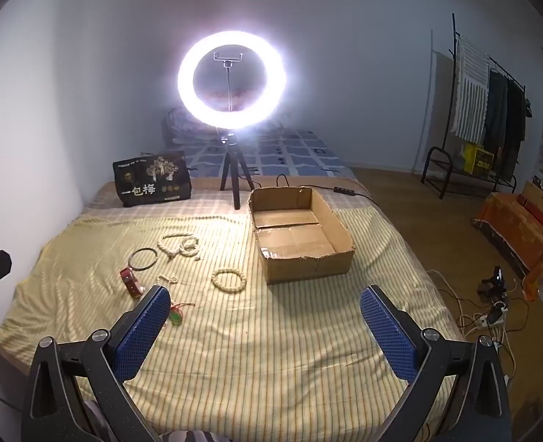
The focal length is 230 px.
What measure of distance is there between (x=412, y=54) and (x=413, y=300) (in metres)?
2.12

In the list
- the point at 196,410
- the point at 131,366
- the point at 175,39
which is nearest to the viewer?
the point at 131,366

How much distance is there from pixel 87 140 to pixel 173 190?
0.41 m

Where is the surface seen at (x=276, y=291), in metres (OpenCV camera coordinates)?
(0.009, 0.121, 0.379)

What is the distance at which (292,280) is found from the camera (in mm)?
393

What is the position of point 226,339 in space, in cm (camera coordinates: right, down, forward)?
(-6.6, 17.4, 29.6)

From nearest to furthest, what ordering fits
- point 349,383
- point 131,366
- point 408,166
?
point 131,366 → point 349,383 → point 408,166

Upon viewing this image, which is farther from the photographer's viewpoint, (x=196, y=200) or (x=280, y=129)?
(x=280, y=129)

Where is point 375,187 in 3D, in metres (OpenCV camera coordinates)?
(0.808, -0.261, 1.613)

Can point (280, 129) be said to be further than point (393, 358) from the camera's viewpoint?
Yes

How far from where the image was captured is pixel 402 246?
0.47 m

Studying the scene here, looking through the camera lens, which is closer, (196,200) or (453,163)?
(196,200)

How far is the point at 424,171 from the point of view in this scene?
169.2 cm

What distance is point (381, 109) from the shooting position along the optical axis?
1647 millimetres

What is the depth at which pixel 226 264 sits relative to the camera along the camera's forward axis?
0.43m

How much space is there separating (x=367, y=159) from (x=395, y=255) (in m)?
1.71

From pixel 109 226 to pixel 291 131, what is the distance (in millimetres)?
1447

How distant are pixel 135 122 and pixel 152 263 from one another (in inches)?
33.61

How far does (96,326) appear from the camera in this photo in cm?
27.3

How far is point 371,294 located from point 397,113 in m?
2.15

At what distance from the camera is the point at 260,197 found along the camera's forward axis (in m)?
0.57

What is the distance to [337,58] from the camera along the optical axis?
4.648 ft

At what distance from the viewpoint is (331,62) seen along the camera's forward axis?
1.44m
